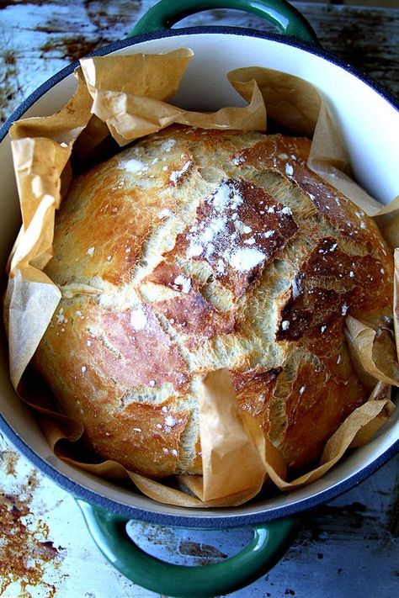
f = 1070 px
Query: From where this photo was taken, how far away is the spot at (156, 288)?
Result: 62.7 cm
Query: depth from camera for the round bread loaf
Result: 62.8 cm
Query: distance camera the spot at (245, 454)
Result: 60.1 cm
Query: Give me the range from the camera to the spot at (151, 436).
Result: 64.0 cm
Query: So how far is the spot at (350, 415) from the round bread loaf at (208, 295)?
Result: 11.9 cm
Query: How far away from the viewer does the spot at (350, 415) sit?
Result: 66.0 cm
